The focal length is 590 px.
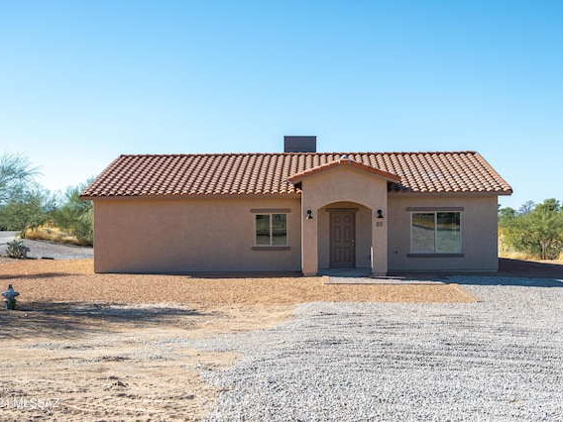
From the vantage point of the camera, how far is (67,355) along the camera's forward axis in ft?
27.0

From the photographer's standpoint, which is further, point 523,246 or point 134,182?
point 523,246

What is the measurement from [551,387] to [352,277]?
38.1ft

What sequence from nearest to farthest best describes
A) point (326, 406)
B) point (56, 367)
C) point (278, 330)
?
point (326, 406)
point (56, 367)
point (278, 330)

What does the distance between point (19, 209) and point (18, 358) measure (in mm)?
19297

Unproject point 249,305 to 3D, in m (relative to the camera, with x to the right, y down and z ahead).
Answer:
(-0.74, 2.18, 13.52)

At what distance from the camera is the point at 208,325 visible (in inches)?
432

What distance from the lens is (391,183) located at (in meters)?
19.9

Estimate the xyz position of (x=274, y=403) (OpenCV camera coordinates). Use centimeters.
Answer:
(-7, 193, 587)

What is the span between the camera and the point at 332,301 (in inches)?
534

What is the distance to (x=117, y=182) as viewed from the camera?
21480 millimetres

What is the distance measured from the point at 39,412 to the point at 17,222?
35.6m

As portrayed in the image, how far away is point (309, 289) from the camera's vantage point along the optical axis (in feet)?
52.1

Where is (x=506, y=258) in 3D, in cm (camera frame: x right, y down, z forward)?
(1034, 217, 2678)

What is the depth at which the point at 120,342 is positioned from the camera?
9271 mm

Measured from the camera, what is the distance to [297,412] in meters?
5.64

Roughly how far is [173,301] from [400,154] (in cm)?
1299

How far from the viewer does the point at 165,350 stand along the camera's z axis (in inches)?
336

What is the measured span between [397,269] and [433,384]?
13.9 meters

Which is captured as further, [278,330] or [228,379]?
[278,330]

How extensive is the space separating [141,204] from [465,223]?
11.3 meters

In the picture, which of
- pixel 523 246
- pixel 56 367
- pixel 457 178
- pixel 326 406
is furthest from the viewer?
pixel 523 246

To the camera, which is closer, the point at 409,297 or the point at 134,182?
the point at 409,297
